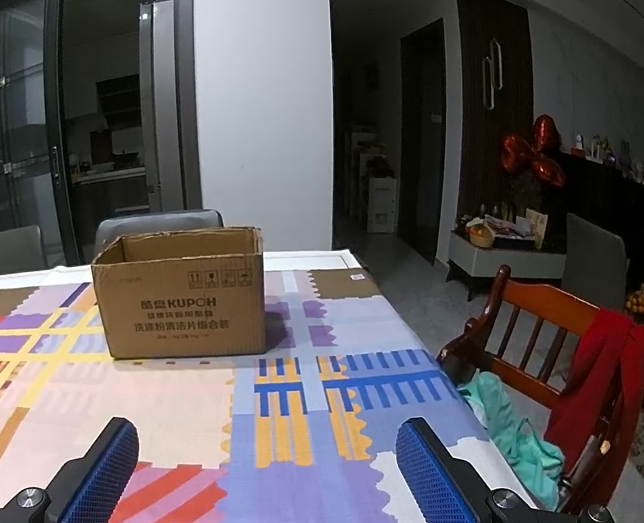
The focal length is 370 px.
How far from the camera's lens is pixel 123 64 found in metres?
2.992

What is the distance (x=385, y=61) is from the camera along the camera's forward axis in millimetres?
3612

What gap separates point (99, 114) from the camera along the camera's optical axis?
10.589ft

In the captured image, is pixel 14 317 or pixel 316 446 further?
pixel 14 317

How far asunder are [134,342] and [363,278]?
0.491 m

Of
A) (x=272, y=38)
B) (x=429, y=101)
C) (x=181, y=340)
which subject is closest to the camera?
(x=181, y=340)

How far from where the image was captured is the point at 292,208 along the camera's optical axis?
170.0cm

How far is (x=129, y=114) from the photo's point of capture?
3.354 meters

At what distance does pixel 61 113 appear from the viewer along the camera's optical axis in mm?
1436

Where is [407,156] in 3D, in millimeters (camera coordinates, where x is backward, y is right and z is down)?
(-3540, 858, -1045)

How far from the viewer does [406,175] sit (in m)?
3.599

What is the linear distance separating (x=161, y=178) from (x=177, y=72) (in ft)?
1.863

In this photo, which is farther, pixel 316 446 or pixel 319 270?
pixel 319 270

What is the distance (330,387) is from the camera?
452mm

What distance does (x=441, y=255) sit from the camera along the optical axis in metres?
2.946

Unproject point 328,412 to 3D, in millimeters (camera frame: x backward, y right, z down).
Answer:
(-406, 10, 173)

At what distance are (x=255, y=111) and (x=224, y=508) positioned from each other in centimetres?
154.3

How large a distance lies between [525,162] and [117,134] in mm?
3838

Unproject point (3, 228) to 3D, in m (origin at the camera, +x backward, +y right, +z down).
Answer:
(-1.517, -1.749, -0.266)

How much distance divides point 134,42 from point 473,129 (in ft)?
10.458

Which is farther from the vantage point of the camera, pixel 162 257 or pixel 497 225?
pixel 497 225

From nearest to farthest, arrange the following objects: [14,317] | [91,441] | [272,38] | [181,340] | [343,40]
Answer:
[91,441] < [181,340] < [14,317] < [272,38] < [343,40]

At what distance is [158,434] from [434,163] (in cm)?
311.0
